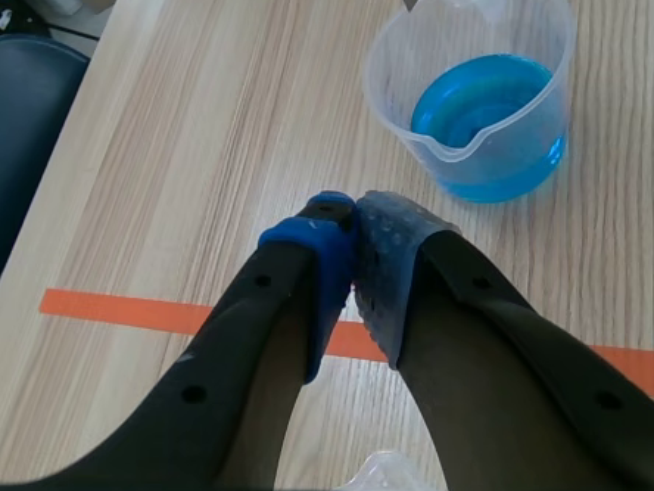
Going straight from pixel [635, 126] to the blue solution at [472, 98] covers 84mm.
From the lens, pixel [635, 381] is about 258mm away.
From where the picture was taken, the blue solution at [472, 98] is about 320mm away.
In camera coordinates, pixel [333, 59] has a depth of 415mm.
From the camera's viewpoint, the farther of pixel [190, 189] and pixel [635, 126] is pixel [190, 189].
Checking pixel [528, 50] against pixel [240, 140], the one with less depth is pixel [528, 50].
